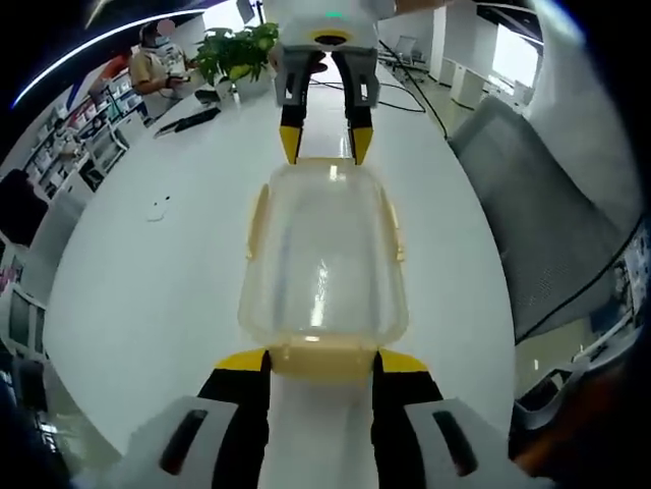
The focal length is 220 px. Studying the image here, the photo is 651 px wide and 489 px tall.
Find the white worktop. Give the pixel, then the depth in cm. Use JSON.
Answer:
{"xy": [142, 275], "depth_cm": 25.8}

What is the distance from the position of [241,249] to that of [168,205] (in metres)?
0.217

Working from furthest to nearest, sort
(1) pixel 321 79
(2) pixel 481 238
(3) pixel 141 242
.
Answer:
1. (1) pixel 321 79
2. (3) pixel 141 242
3. (2) pixel 481 238

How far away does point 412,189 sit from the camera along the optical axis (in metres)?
0.307

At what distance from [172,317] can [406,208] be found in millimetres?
357

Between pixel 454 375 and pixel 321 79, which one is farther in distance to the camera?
pixel 321 79

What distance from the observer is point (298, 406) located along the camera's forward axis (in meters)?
0.175

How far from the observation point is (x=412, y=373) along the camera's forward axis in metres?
0.079

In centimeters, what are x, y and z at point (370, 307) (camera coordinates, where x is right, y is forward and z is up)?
(4.7, 20.4, -5.3)

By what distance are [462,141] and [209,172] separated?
0.551 meters

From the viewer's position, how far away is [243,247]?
0.887 ft

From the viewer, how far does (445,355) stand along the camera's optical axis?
0.621 feet

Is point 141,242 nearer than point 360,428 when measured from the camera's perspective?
No

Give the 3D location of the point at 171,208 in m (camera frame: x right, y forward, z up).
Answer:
(-0.282, 0.324, 0.083)

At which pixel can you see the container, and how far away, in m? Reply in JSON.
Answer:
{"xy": [323, 255], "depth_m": 0.224}

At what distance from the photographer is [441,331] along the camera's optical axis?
0.203 metres

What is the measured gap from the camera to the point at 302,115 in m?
0.174

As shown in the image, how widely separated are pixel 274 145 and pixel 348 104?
260 mm

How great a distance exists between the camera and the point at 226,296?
0.779 feet
